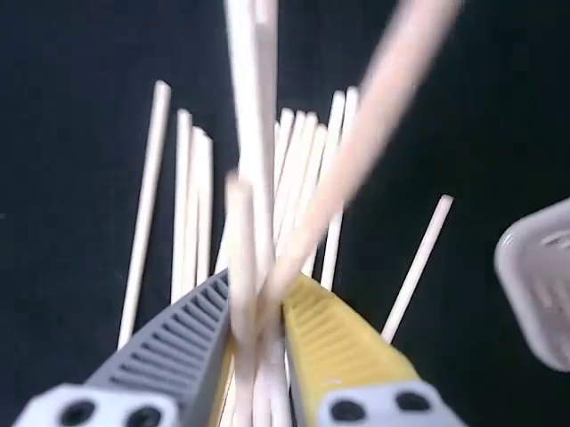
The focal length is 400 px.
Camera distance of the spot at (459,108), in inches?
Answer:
~7.3 inches
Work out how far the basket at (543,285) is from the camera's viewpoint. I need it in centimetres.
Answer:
~17.7 centimetres
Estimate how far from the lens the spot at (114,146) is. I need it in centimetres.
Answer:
~20.7 centimetres
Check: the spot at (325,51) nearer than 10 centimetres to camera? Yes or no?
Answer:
no
